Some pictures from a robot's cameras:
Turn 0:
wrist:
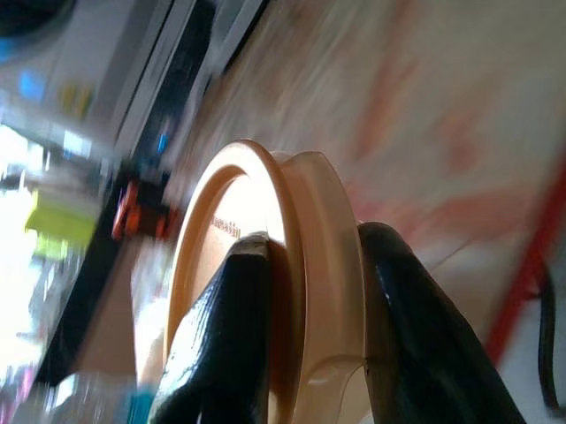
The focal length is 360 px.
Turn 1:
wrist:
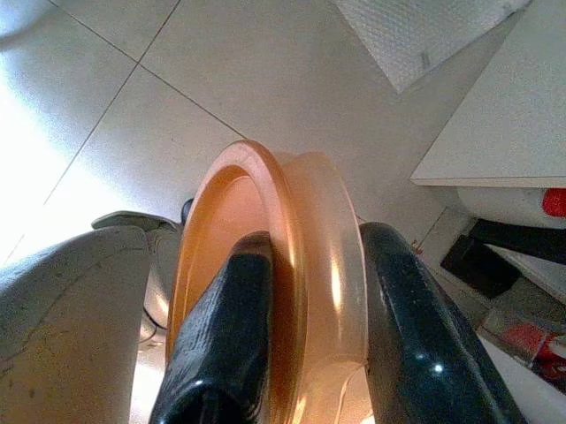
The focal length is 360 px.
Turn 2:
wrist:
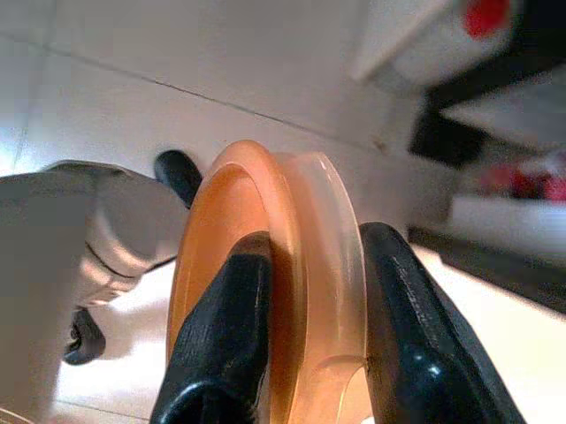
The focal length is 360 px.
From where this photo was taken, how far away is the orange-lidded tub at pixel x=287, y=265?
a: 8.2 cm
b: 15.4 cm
a
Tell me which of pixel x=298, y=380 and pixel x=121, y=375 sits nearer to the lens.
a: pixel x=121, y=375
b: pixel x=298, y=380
b
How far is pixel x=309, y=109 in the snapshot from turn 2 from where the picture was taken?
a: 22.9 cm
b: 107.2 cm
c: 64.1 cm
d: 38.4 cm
c
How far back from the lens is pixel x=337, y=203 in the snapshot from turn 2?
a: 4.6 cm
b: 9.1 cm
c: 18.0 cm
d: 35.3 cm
b
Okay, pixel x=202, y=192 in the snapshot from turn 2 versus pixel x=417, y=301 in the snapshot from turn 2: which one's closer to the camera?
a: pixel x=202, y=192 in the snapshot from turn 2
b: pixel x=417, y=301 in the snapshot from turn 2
b
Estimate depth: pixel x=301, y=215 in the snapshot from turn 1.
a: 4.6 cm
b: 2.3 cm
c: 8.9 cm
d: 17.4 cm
c
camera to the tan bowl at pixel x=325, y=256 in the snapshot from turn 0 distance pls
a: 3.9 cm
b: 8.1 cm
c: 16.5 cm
b
